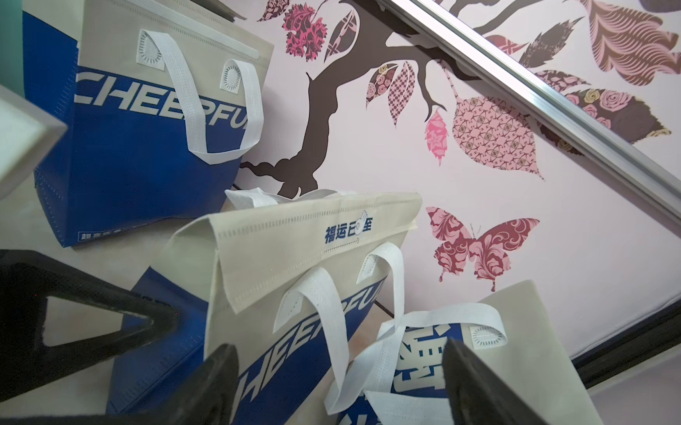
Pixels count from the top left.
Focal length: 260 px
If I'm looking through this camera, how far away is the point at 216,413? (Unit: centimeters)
Around 8.4 centimeters.
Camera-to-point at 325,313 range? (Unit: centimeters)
Around 16.5 centimeters.
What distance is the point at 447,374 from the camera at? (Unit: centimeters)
Around 9.6 centimeters.
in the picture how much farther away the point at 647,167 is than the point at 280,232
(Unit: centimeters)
Around 22.7 centimeters.
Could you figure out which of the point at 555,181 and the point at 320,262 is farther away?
The point at 555,181.
